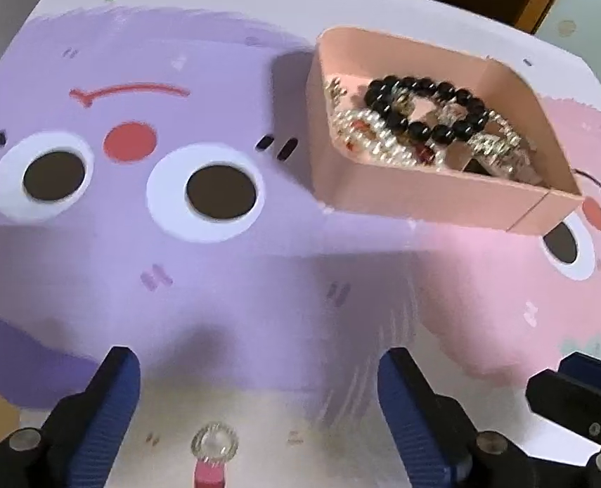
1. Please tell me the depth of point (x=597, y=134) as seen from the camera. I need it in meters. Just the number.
0.377
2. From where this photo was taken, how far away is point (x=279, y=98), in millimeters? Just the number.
284
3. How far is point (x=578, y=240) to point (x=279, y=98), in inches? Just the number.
9.8
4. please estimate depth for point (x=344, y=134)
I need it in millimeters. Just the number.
262
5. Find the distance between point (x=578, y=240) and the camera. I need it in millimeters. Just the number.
288
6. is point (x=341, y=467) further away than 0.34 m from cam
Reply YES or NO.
NO
